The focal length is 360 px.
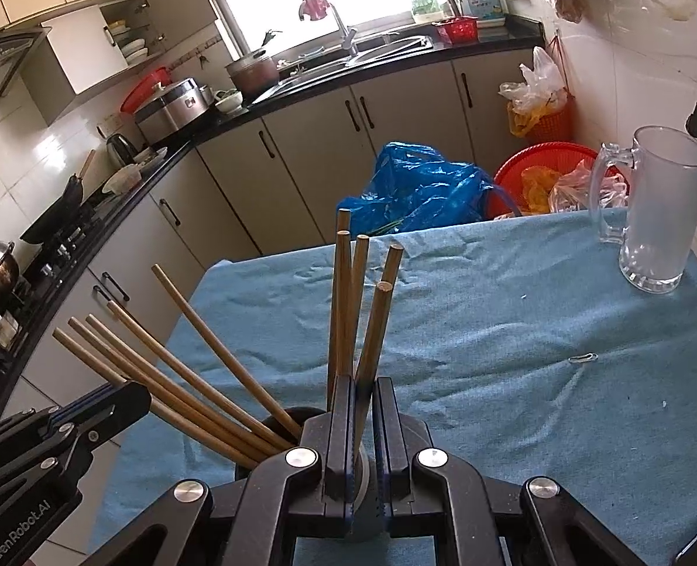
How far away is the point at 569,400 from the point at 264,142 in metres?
1.386

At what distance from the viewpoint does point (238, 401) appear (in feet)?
1.184

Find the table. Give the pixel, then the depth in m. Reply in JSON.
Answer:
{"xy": [569, 369], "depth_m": 0.259}

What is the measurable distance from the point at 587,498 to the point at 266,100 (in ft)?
4.837

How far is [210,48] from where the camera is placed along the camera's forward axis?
150.0cm

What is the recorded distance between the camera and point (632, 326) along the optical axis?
0.840ft

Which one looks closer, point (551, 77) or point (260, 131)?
point (551, 77)

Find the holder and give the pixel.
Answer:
(309, 414)

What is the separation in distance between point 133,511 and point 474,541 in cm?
41.3

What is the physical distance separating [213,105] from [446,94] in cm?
105.8

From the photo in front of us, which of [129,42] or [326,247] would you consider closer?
[326,247]

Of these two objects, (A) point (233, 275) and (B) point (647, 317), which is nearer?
(B) point (647, 317)

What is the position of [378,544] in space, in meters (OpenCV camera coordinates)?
(0.021, 0.196, 0.218)

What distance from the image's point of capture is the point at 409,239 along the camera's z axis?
0.448m

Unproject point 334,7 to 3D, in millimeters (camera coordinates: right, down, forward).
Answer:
(-70, -1200, 1225)

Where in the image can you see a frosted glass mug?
[657, 208]

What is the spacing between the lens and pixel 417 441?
0.087 meters

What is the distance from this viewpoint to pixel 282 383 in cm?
36.0

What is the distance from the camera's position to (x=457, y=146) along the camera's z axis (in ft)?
4.030

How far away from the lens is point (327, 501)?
0.068 m
